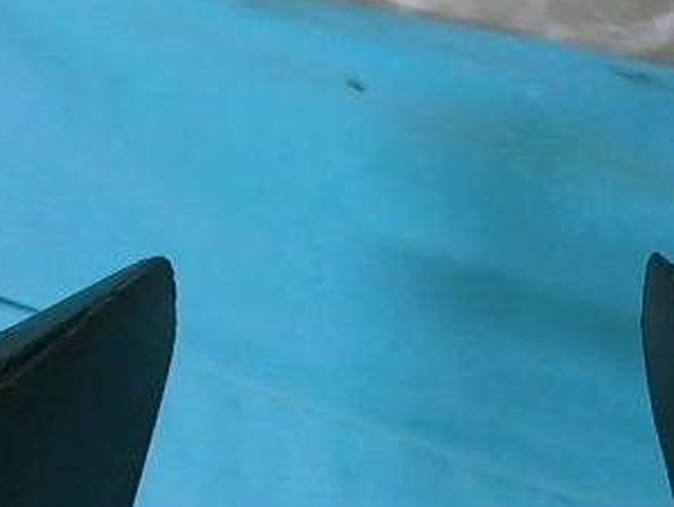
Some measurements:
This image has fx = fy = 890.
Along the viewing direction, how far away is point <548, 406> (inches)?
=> 7.8 inches
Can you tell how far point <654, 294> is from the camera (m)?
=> 0.136 meters
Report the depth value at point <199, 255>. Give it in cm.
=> 22.4 centimeters
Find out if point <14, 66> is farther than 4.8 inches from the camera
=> yes
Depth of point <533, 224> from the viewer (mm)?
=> 188 millimeters
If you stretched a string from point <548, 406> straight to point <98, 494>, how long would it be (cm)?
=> 10.7 centimeters
